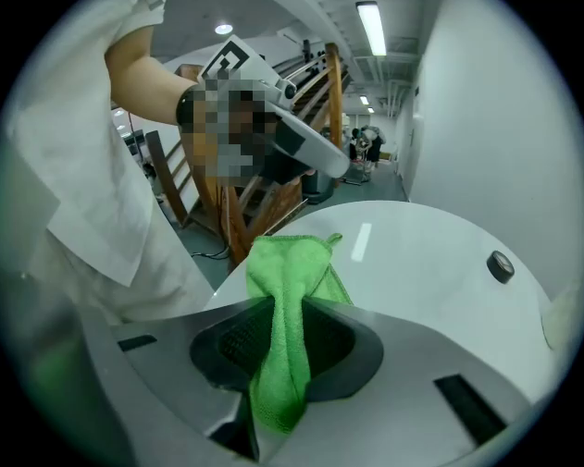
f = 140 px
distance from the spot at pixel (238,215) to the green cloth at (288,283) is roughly 78.7 cm
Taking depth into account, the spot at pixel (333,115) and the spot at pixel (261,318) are 236.9 cm apart.
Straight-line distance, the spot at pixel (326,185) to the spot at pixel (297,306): 198.6 cm.
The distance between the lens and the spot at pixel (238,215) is 80.5 cm.
